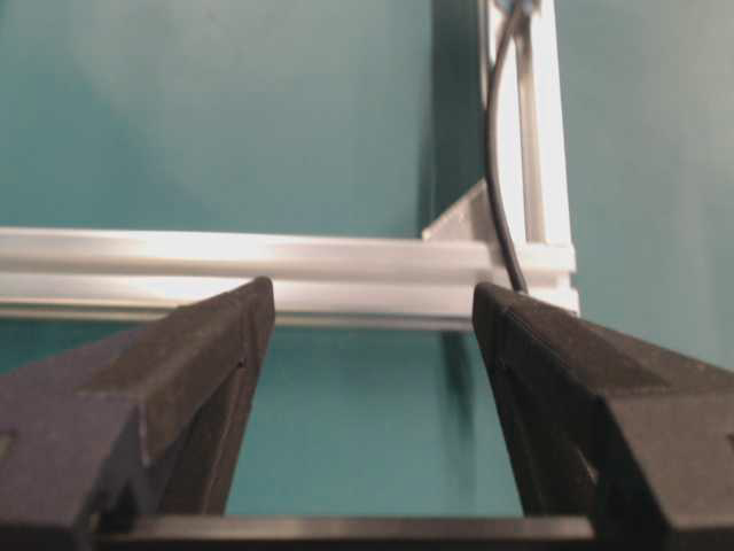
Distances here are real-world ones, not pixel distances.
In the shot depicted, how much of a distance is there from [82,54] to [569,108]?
0.232 metres

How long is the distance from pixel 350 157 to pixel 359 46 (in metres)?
0.060

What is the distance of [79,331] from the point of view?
301mm

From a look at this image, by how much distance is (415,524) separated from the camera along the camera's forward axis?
0.229ft

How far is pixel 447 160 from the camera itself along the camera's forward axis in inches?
13.08

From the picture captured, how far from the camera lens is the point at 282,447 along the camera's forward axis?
0.956ft

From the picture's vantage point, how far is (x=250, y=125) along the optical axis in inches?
13.19

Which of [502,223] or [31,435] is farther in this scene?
[502,223]

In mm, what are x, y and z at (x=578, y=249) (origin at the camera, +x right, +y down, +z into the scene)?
(98, -9, 320)

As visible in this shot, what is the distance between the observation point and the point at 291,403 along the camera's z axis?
297 millimetres

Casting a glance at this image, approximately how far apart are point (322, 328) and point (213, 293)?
4.9cm

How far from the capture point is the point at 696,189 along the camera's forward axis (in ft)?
1.084

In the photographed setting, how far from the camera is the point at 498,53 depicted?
12.51 inches

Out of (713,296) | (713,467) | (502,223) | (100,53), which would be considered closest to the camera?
(713,467)

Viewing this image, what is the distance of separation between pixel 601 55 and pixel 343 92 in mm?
127

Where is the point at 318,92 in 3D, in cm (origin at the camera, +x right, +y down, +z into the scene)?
(-1.7, -8.3, 34.1)

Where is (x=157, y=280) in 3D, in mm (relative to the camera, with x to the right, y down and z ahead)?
(-77, 4, 285)

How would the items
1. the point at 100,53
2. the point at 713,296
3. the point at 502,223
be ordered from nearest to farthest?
1. the point at 502,223
2. the point at 713,296
3. the point at 100,53

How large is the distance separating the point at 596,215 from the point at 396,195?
0.090 meters

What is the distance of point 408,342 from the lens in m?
0.306

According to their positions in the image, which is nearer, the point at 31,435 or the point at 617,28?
the point at 31,435

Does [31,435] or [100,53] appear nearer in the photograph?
[31,435]

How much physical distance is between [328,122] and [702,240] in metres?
0.176
